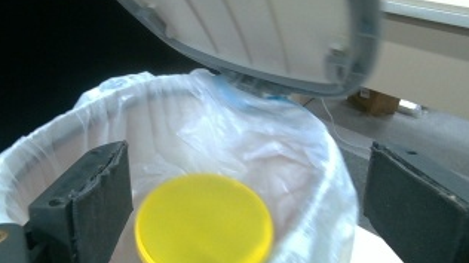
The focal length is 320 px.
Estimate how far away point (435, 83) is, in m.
1.259
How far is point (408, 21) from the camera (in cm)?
121.2
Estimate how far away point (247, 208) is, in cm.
17.7
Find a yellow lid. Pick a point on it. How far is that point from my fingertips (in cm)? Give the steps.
Where the fingertips would meet: pixel (242, 159), depth ≈ 11.2 cm
Yellow lid: pixel (204, 235), depth ≈ 16.3 cm
Ahead = object depth - fingertip depth = 16.3 - 11.2 = 5.1 cm
Right of the fingertips ≈ -1.5 cm
Down from the fingertips ≈ 4.2 cm
Distance = √(ahead² + right² + down²) = √(5.1² + (-1.5)² + 4.2²) = 6.8 cm
